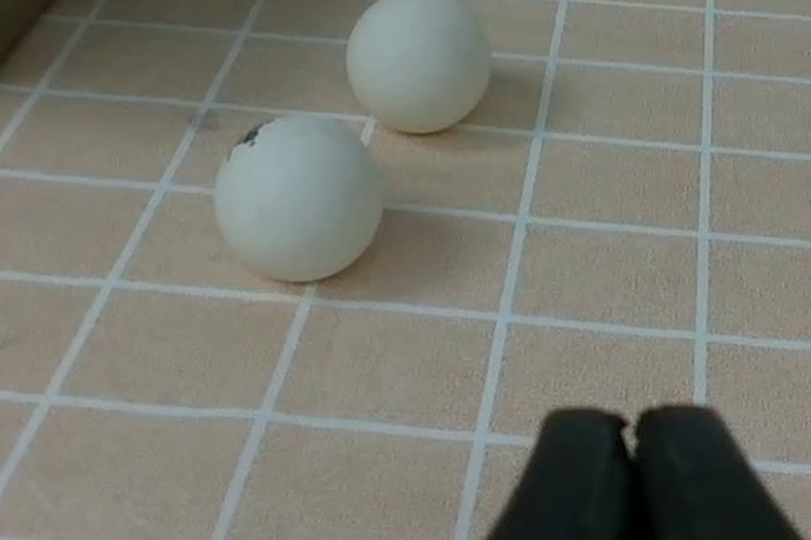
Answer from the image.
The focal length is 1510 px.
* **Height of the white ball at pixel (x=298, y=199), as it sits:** 3.9 cm
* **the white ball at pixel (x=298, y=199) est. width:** 3.9 cm
